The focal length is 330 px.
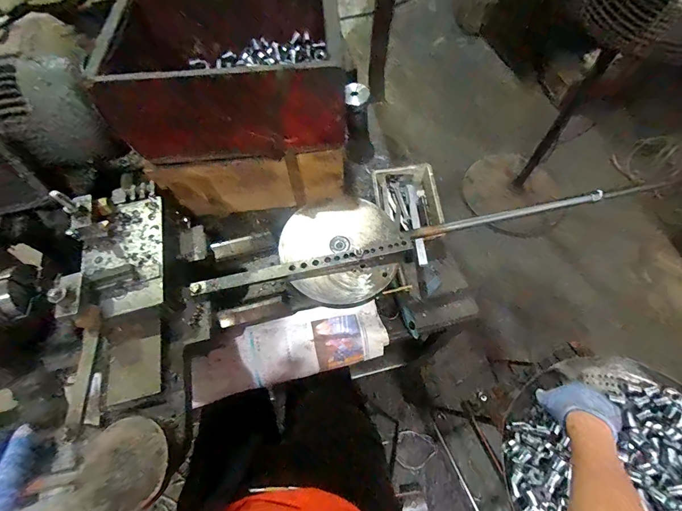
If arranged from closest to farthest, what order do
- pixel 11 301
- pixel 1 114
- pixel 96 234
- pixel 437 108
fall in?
pixel 11 301
pixel 96 234
pixel 1 114
pixel 437 108

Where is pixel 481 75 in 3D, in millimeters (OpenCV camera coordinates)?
(695, -889, 1618)

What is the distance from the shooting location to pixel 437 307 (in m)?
0.606

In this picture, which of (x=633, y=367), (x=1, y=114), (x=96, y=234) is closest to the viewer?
(x=96, y=234)

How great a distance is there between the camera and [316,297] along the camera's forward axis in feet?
1.597

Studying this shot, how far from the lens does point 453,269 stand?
637mm

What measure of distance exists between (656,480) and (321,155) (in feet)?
2.341

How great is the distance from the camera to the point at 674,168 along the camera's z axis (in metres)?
1.427

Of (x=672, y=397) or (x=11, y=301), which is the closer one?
(x=11, y=301)

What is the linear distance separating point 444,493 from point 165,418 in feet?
3.475

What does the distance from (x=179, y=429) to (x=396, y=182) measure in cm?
58.8

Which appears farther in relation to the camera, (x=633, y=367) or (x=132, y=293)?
(x=633, y=367)

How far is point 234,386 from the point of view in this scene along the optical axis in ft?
1.851

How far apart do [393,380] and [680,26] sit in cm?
193.4

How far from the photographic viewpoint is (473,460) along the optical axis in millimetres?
1128

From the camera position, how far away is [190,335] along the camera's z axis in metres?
0.468

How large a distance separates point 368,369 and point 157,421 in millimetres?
785

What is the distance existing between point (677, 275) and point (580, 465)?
4.688ft

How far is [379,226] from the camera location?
53.8 cm

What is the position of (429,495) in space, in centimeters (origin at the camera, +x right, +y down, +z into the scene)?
(29.4, 80.1, 109.0)

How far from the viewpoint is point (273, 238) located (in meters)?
0.559

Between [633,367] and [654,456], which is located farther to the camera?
[633,367]

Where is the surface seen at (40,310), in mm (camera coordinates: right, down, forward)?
(-396, 73, 430)
